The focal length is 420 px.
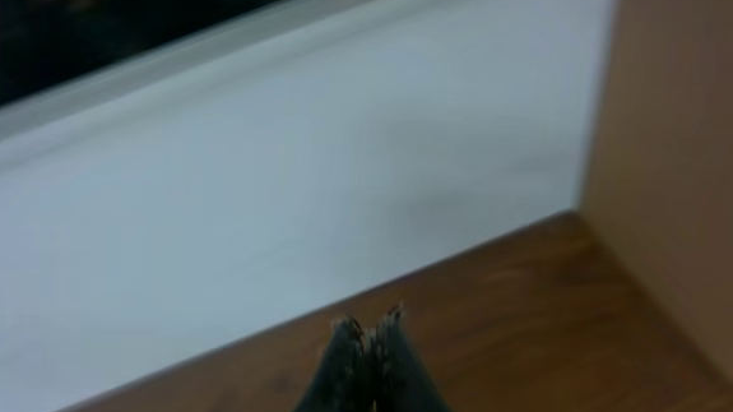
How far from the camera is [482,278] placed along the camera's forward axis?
0.568 m

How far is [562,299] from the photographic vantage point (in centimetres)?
52.6

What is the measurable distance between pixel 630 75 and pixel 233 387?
58.7 centimetres

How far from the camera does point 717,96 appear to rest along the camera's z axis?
339 millimetres

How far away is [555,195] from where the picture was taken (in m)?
0.574

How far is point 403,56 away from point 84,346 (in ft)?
1.635

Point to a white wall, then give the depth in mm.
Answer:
[277,172], 406 mm

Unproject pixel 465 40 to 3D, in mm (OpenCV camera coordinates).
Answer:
(89, -148, 371)

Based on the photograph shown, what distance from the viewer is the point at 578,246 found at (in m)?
0.570

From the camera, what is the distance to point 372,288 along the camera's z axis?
0.592 meters

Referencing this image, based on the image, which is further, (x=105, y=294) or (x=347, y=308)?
(x=347, y=308)

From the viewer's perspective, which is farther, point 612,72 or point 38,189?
point 612,72

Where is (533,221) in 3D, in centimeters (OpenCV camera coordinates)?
(24.2, 2.2, 60.1)

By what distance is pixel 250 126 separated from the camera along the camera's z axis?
0.364 meters

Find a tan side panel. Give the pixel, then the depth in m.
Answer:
[685, 172], 0.397 m

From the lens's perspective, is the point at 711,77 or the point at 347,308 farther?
the point at 347,308

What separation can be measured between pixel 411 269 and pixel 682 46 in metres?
0.390

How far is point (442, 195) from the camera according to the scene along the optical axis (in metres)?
0.504

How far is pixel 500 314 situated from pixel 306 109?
35.7cm
